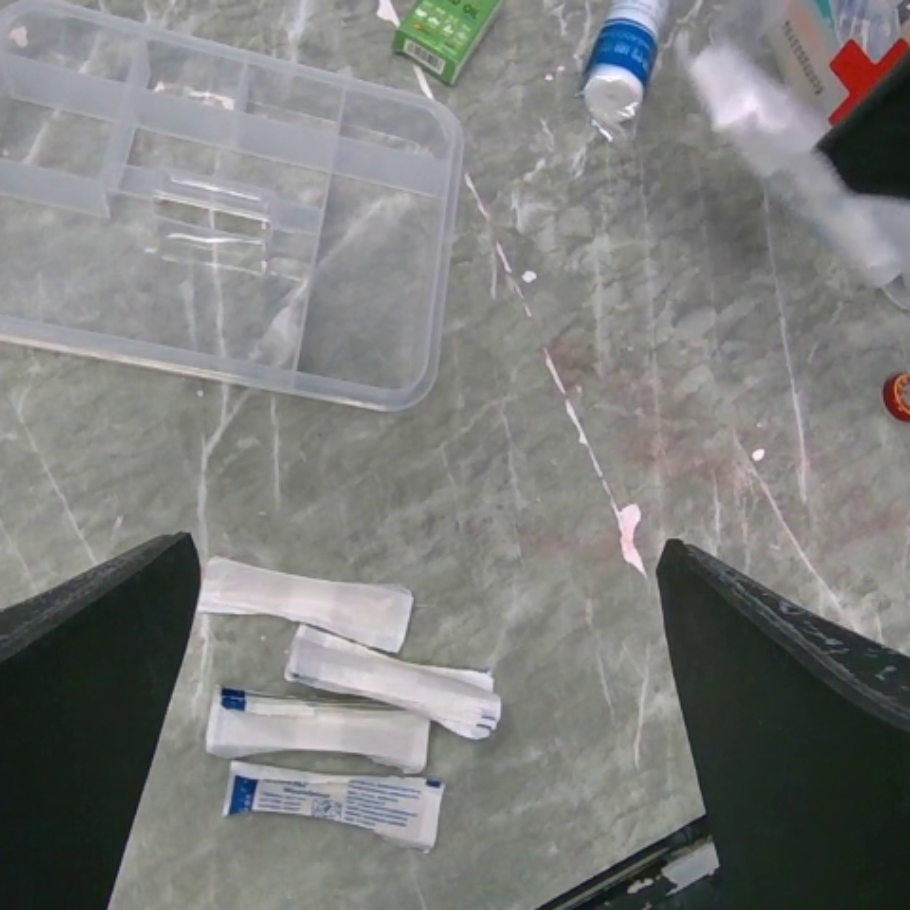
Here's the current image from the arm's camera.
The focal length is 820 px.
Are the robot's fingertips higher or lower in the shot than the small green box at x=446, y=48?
lower
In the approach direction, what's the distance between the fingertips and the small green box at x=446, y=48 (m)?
0.333
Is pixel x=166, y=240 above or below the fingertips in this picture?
above
